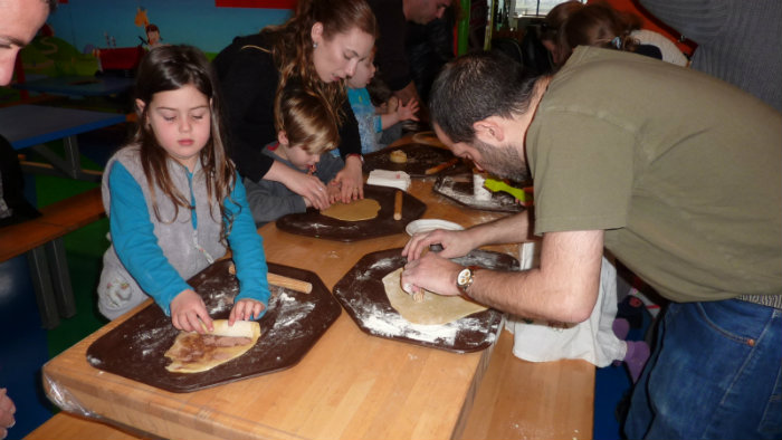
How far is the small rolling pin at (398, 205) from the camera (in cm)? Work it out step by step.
Opposite edges: (399, 189), (397, 220)
True size ≈ 12.6 cm
Size in pixels = √((399 - 397)² + (220 - 189)²) = 31 px
Focal length ≈ 490 px
Distance = focal length × true size / size in pixels = 490 × 12.6 / 31 = 199.2 cm
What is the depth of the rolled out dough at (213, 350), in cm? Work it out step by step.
Opposite edges: (165, 366), (261, 333)
True size ≈ 23.7 cm
Size in pixels = √((261 - 165)² + (366 - 333)²) = 102 px
Distance = focal length × true size / size in pixels = 490 × 23.7 / 102 = 113.9 cm
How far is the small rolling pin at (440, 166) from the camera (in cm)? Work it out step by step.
Opposite edges: (425, 174), (459, 160)
True size ≈ 18.7 cm
Size in pixels = √((459 - 425)² + (174 - 160)²) = 37 px
Distance = focal length × true size / size in pixels = 490 × 18.7 / 37 = 247.6 cm
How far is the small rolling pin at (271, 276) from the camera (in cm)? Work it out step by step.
Opposite edges: (227, 267), (312, 289)
True size ≈ 24.7 cm
Size in pixels = √((312 - 227)² + (289 - 267)²) = 88 px
Distance = focal length × true size / size in pixels = 490 × 24.7 / 88 = 137.5 cm
